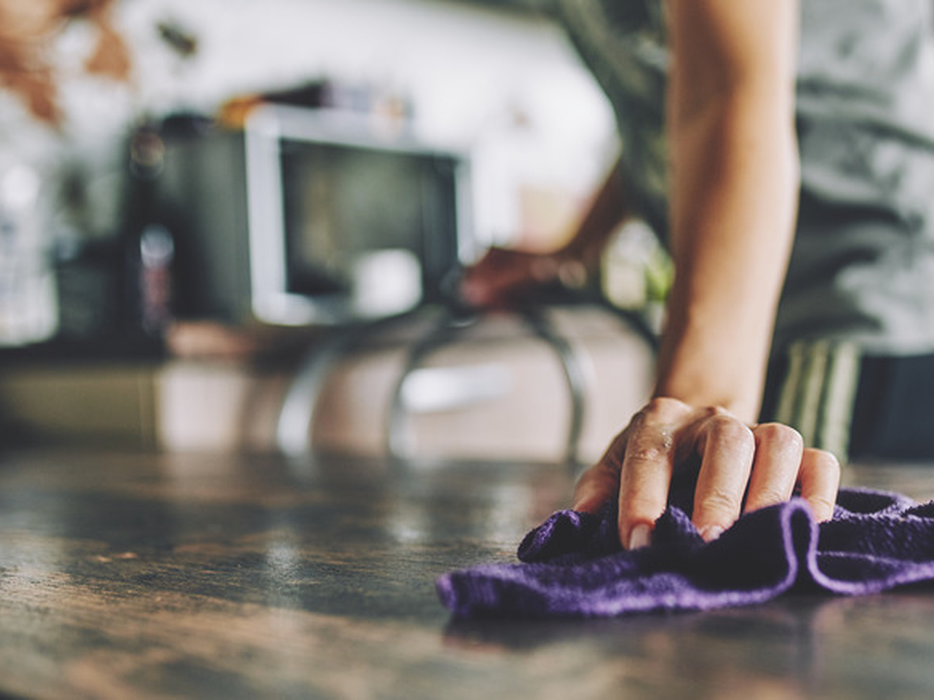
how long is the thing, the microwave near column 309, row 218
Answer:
0.44 m
